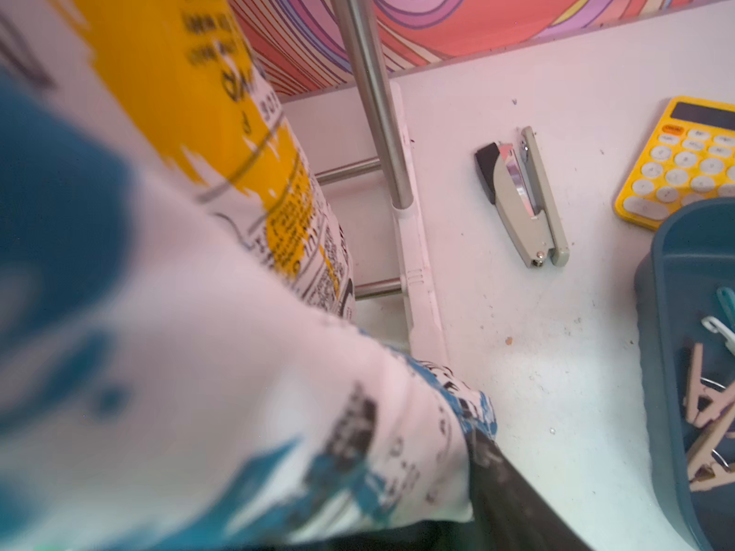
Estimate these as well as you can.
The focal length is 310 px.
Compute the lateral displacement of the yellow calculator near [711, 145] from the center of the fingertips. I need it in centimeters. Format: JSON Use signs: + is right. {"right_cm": 34.0}
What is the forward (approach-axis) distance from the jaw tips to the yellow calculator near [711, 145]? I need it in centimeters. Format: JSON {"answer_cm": 26.0}
